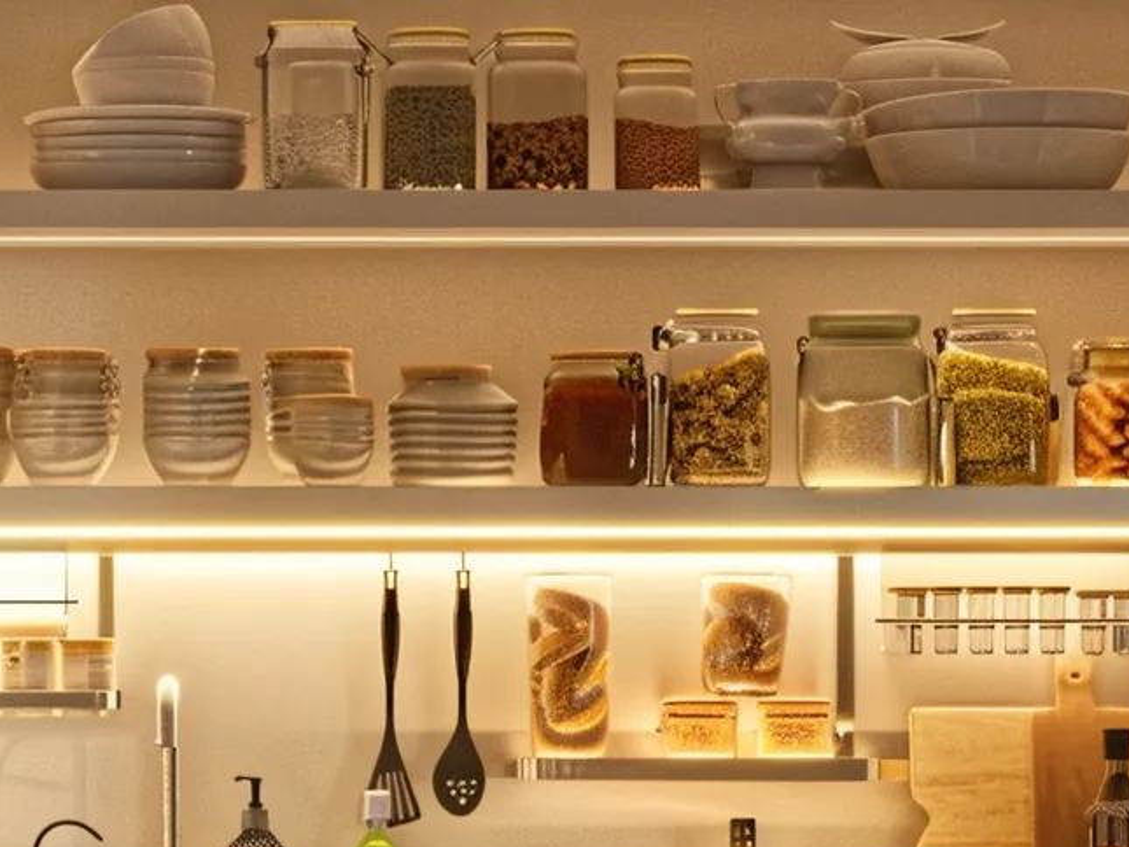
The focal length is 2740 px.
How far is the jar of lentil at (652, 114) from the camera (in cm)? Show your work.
Opposite edges: (656, 54), (658, 190)
True size across the line of sight ≈ 16.0 cm
Size in the image = √((658 − 656)² + (190 − 54)²) = 136 px
Distance from the camera = focal length × true size ÷ size in the image = 2740 × 16.0 ÷ 136 = 322.4 cm
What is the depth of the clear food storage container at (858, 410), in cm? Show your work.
Opposite edges: (865, 311), (865, 487)
True size across the line of sight ≈ 20.5 cm
Size in the image = 487 − 311 = 176 px
Distance from the camera = focal length × true size ÷ size in the image = 2740 × 20.5 ÷ 176 = 319.1 cm
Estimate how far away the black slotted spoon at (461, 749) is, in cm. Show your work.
Opposite edges: (460, 568), (458, 816)
True size across the line of sight ≈ 31.2 cm
Size in the image = √((460 − 458)² + (816 − 568)²) = 248 px
Distance from the camera = focal length × true size ÷ size in the image = 2740 × 31.2 ÷ 248 = 344.7 cm
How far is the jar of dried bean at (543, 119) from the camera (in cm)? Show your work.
Opposite edges: (537, 28), (537, 190)
True size across the line of sight ≈ 18.9 cm
Size in the image = 190 − 28 = 162 px
Distance from the camera = focal length × true size ÷ size in the image = 2740 × 18.9 ÷ 162 = 319.7 cm
